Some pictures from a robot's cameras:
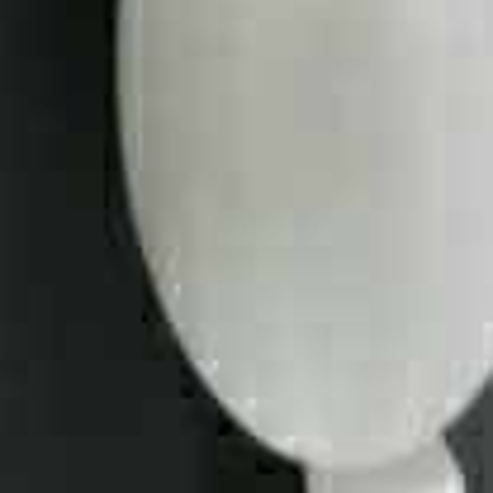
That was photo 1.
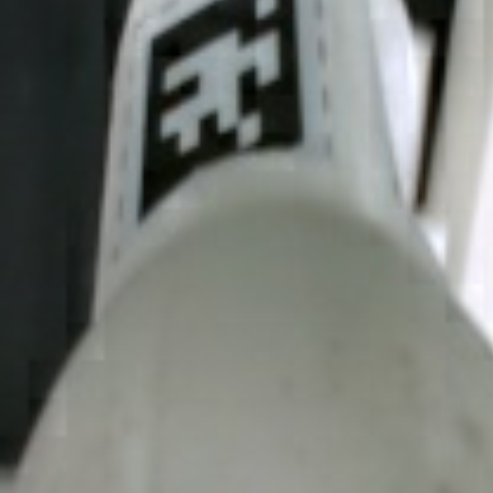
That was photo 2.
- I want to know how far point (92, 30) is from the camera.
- 8.2in
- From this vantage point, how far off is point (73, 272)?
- 8.7in
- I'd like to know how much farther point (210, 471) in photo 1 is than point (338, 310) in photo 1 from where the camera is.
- 2.0in
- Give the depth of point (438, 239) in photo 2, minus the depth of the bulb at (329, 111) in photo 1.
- 5.1in
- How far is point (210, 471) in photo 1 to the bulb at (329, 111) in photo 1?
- 2.6in
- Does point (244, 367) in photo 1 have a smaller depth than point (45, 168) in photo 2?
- Yes
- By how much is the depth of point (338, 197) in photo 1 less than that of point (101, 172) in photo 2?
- 4.9in
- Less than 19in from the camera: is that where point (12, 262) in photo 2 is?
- Yes
